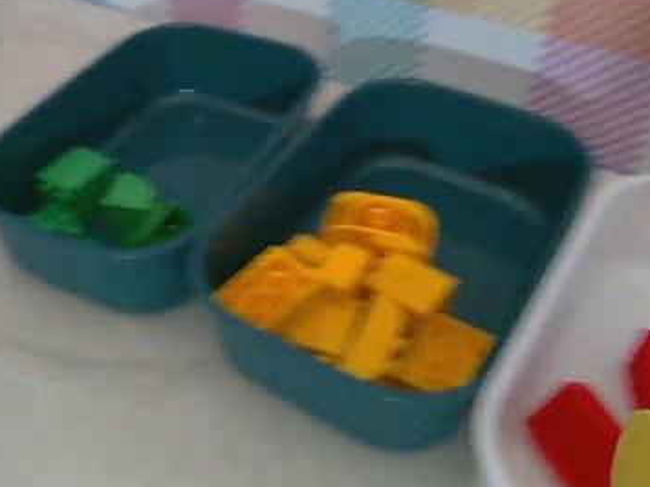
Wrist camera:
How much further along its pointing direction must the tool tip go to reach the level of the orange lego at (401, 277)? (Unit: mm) 265 mm or so.
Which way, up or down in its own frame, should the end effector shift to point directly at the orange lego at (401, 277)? The gripper should go down.
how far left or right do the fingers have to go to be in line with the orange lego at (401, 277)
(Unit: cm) 8.4 cm right or so.
